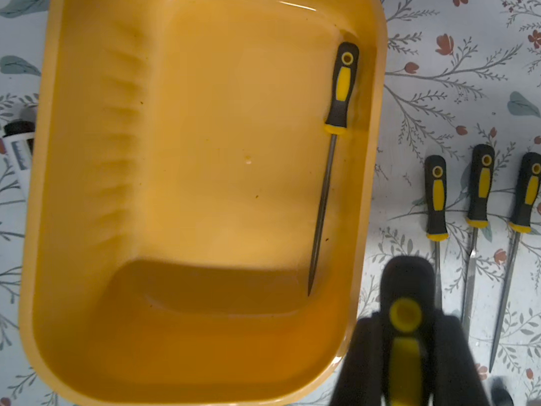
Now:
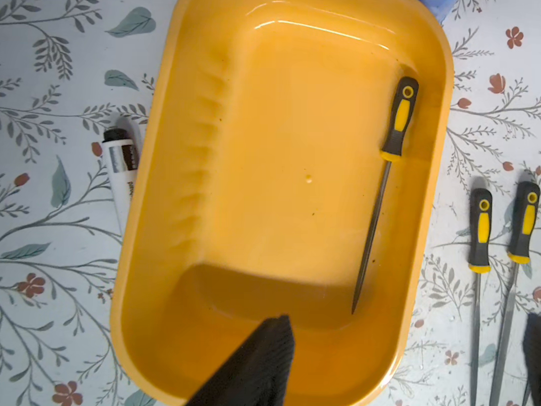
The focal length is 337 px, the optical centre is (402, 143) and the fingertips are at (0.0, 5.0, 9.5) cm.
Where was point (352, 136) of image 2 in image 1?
[293, 110]
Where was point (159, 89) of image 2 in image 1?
[47, 73]
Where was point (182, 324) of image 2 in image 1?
[119, 327]
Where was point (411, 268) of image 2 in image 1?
[356, 242]
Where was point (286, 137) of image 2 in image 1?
[220, 117]
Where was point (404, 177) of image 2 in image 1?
[352, 150]
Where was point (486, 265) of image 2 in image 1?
[444, 232]
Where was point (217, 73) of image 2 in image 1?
[129, 51]
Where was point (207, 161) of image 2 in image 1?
[129, 149]
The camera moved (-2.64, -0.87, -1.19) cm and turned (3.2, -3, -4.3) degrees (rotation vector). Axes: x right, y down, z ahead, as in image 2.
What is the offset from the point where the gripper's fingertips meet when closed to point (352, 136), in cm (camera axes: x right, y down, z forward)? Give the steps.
Same point in image 1: (293, 110)
Lens distortion: small
With the camera's turn undone = (293, 110) rotated by (-3.2, 3, 4.3) degrees = (315, 122)
Shift in x = 315 - 352 = -37 px
Pixels from centre = 315 - 402 = -87 px
Depth = (focal length * move right - pixels from centre * move ahead) / shift = (337 * (-2.64) - (-87) * (-1.19)) / (-37) = (-889.68 - 103.53) / (-37) = -993.21 / (-37) = 26.8 cm
Right of the camera = (x - centre x) * depth / focal length = (352 - 402) * 26.8 / 337 = -4.0 cm
Down from the camera = (y - centre y) * depth / focal length = (136 - 143) * 26.8 / 337 = -0.6 cm
From the fingertips = (right, down, depth) - fingertips = (-4.0, -0.6, 26.8) - (0.0, 5.0, 9.5) = (-4.0, -5.6, 17.3) cm
Would the fingertips close on that exact spot? no
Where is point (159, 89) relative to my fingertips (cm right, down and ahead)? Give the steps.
Same point in image 1: (47, 73)
Lens distortion: small
With the camera's turn undone = (47, 73) rotated by (-3.2, 3, 4.3) degrees = (91, 71)
Shift in x = 91 - 159 = -68 px
Pixels from centre = 91 - 402 = -311 px
Depth = (focal length * move right - pixels from centre * move ahead) / shift = (337 * (-2.64) - (-311) * (-1.19)) / (-68) = (-889.68 - 370.09) / (-68) = -1259.77 / (-68) = 18.5 cm
Right of the camera: about -13.4 cm
Down from the camera: about -2.8 cm
From the fingertips = (right, down, depth) - fingertips = (-13.4, -2.8, 18.5) - (0.0, 5.0, 9.5) = (-13.4, -7.8, 9.0) cm
Would the fingertips close on that exact spot? no
